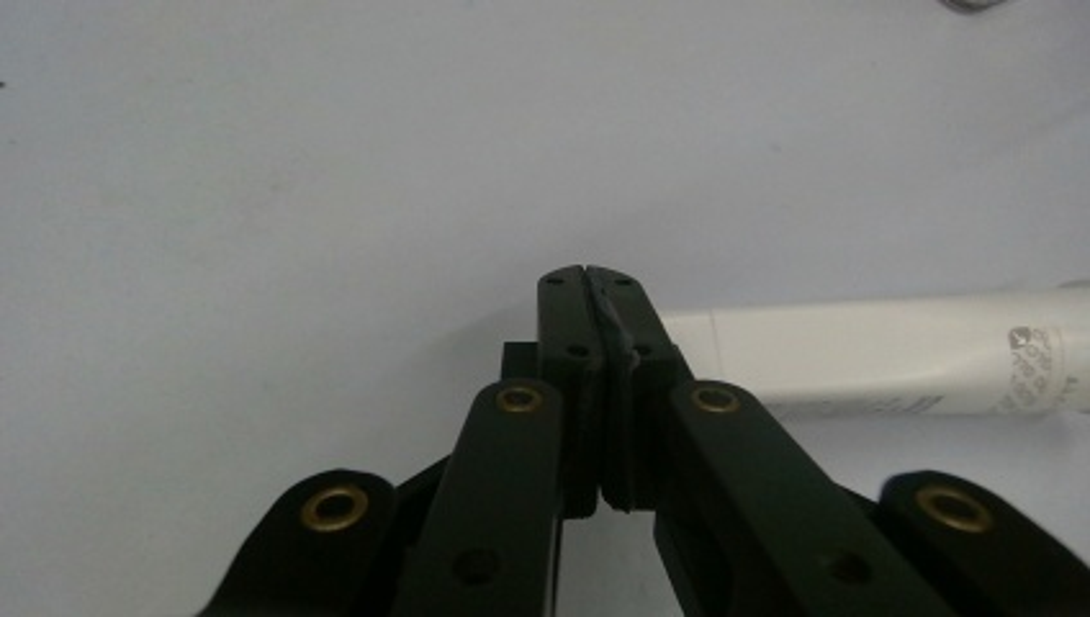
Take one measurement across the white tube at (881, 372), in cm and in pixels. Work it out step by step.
True size ~ 2.1 cm
Edges: (876, 301), (884, 411)
Size in the image = sqrt((884 - 876)**2 + (411 - 301)**2) = 110 px
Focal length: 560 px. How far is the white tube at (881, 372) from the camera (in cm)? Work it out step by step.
Depth = focal length * true size / size in the image = 560 * 2.1 / 110 = 10.7 cm
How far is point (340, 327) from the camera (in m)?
0.135
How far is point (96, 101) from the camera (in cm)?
17.1
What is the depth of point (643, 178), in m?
0.151
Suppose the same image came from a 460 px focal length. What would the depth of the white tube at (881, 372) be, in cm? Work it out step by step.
Depth = focal length * true size / size in the image = 460 * 2.1 / 110 = 8.8 cm
